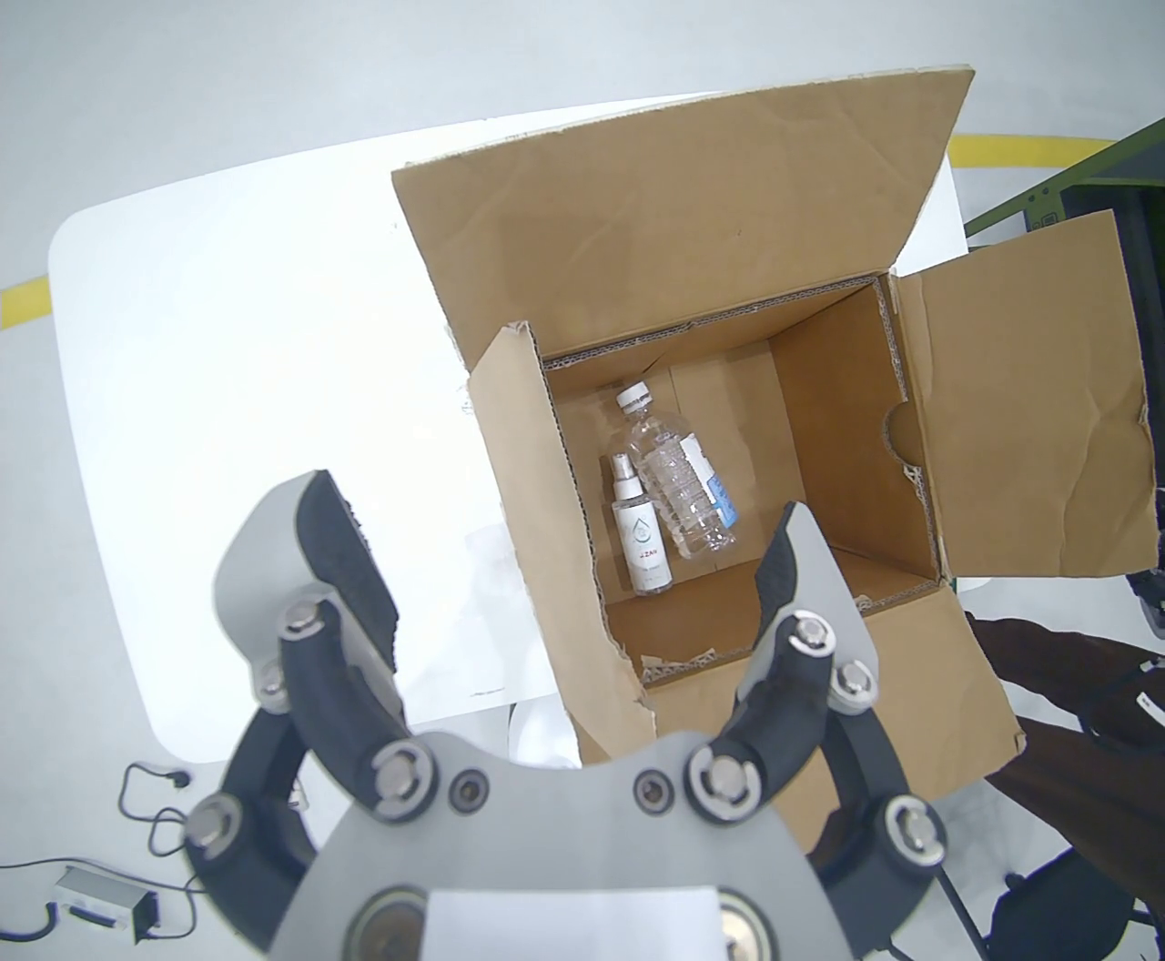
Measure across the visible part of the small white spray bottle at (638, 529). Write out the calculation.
Actual size ≈ 14.0 cm
Edges: (619, 453), (655, 593)
Size in pixels = √((655 − 619)² + (593 − 453)²) = 145 px
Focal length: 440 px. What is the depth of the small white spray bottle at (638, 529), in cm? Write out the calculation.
Depth = focal length × actual size ÷ size in pixels = 440 × 14.0 ÷ 145 = 42.5 cm
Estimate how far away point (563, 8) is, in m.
1.002
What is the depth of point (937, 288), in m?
0.282
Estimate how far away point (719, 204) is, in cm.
22.9
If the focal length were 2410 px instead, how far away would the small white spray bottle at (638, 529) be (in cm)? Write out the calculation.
Depth = focal length × actual size ÷ size in pixels = 2410 × 14.0 ÷ 145 = 232.7 cm
